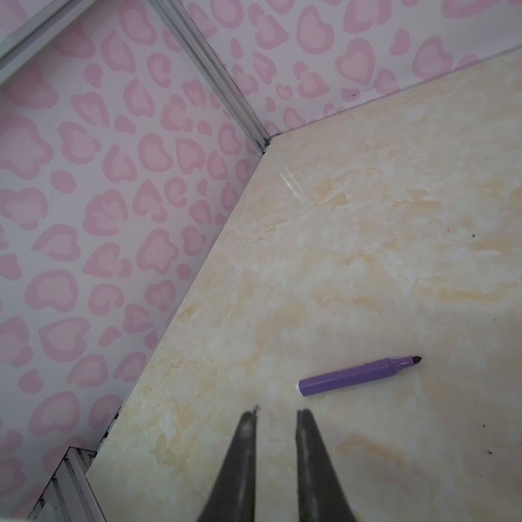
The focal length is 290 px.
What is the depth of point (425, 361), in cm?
25.5
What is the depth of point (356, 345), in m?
0.301
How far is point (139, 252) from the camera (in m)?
0.580
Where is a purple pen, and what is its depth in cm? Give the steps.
Position in the image: (376, 370)
Edge pixels: (297, 390), (421, 359)
Size in pixels = √((421 − 297)² + (390 − 359)²) = 128 px
Physical size ≈ 11.9 cm
Distance from the camera = focal length × physical size ÷ size in pixels = 290 × 11.9 ÷ 128 = 27.0 cm
